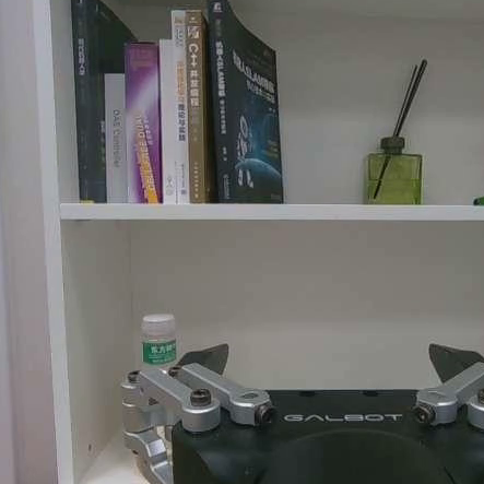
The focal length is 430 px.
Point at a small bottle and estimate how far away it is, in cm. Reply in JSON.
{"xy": [394, 172], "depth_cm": 72.0}
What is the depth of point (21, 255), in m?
0.724
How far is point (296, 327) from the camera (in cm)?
76.7
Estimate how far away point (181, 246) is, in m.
0.738
